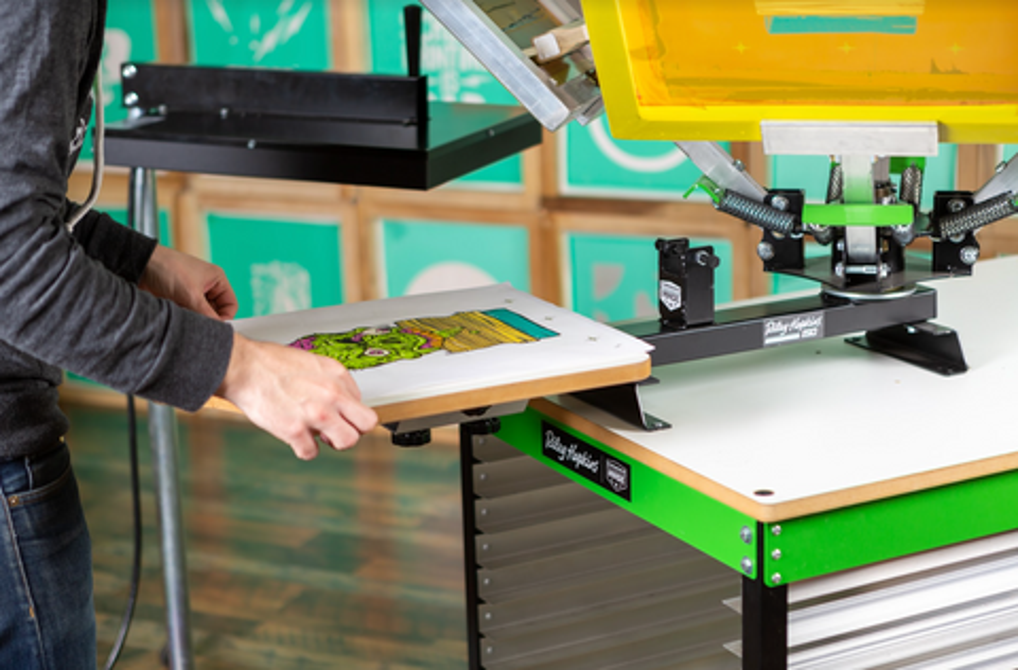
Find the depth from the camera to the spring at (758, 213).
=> about 2.81 metres
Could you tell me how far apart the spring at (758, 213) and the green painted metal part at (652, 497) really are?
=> about 0.51 metres
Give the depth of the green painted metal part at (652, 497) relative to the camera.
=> about 2.56 metres
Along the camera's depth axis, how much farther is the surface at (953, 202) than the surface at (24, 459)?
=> about 0.47 metres
